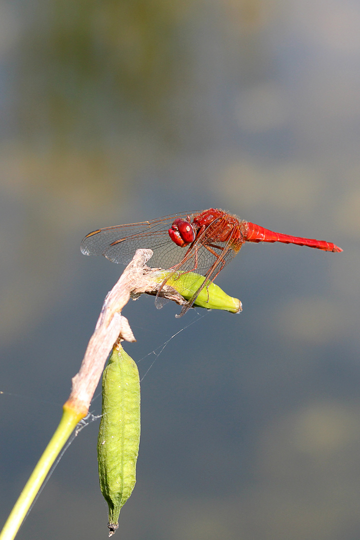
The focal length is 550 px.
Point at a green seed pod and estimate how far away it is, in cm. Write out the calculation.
Location: (119, 433)
Edges: (110, 535), (122, 349)
Size in pixels = √((122 − 110)² + (535 − 349)²) = 186 px
Physical size ≈ 4.2 cm
Distance from the camera = focal length × physical size / size in pixels = 550 × 4.2 / 186 = 12.4 cm
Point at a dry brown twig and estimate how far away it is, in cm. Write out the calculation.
Location: (115, 325)
Edges: (69, 406), (152, 252)
Size in pixels = √((152 − 69)² + (406 − 252)²) = 175 px
Physical size ≈ 3.9 cm
Distance from the camera = focal length × physical size / size in pixels = 550 × 3.9 / 175 = 12.3 cm
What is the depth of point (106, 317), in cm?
12.2
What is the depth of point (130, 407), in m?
0.13
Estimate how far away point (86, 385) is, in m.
0.11
